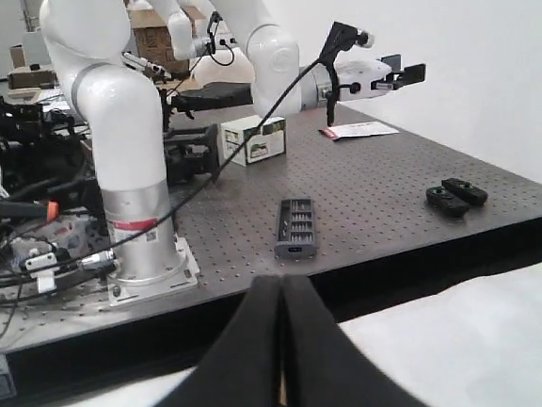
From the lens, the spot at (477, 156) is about 1.126m away.
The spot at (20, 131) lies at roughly 1.201m from the camera.
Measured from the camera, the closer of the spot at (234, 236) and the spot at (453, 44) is the spot at (234, 236).
